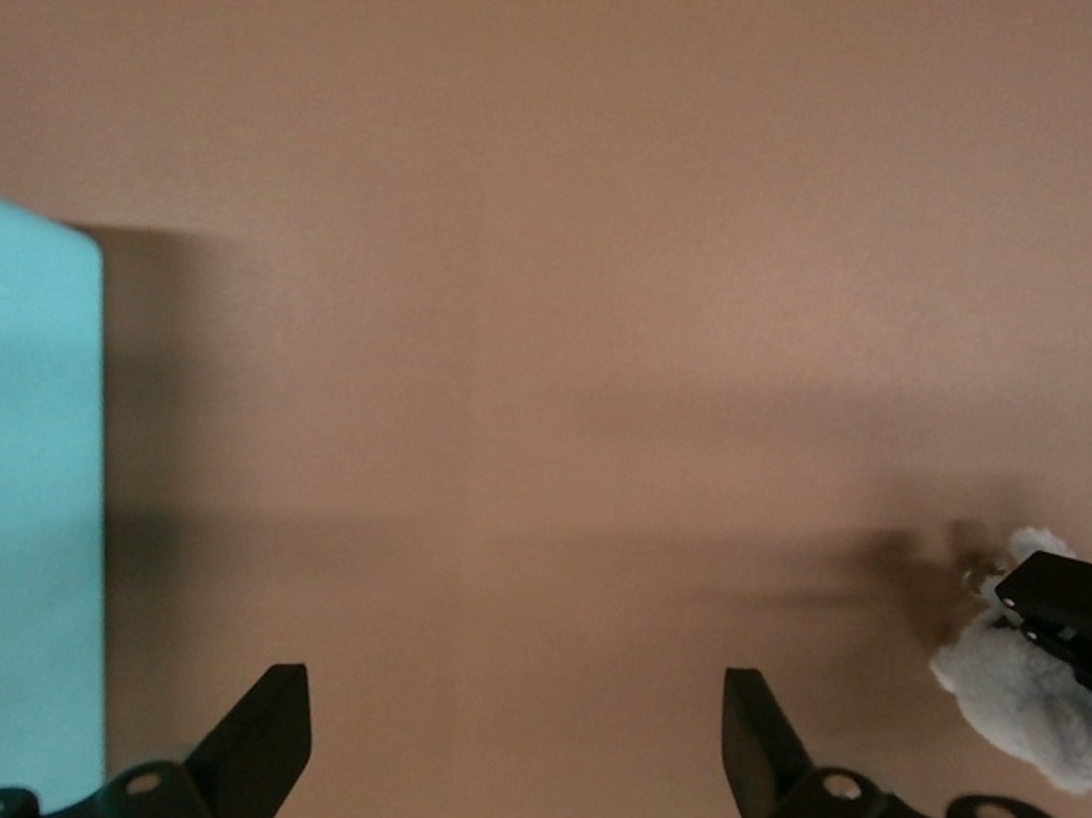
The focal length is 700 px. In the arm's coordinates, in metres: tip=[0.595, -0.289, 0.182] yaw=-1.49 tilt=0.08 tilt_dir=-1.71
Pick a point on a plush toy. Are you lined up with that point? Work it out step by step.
Plush toy: at (1022, 697)
Where the gripper would land: (510, 529)
Error right in the image: about 0.218 m
Error up in the image: about -0.066 m
Image right, in the arm's axes = (cos(yaw), sin(yaw)) = (cos(-1.49), sin(-1.49)) = (0.081, -0.997)
Image up, in the arm's axes = (-sin(yaw), cos(yaw)) = (0.997, 0.081)
Move = error right * image right + error up * image up = 0.218 * (0.081, -0.997) + (-0.066) * (0.997, 0.081) = (-0.048, -0.223) m
Target = tip + move = (0.595, -0.289) + (-0.048, -0.223) = (0.547, -0.512) m
Length of the move = sqrt((-0.048)^2 + (-0.223)^2) = 0.228 m
Lined up (within 0.02 m)? 0.228 >= 0.02, so no
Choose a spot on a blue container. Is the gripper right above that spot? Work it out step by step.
Blue container: at (37, 266)
Where the gripper would land: (510, 529)
Error right in the image: about -0.176 m
Error up in the image: about 0.122 m
Image right, in the arm's axes = (cos(yaw), sin(yaw)) = (cos(-1.49), sin(-1.49)) = (0.081, -0.997)
Image up, in the arm's axes = (-sin(yaw), cos(yaw)) = (0.997, 0.081)
Move = error right * image right + error up * image up = -0.176 * (0.081, -0.997) + 0.122 * (0.997, 0.081) = (0.107, 0.185) m
Target = tip + move = (0.595, -0.289) + (0.107, 0.185) = (0.702, -0.104) m
Length of the move = sqrt(0.107^2 + 0.185^2) = 0.214 m
Lined up (within 0.02 m)? 0.214 >= 0.02, so no
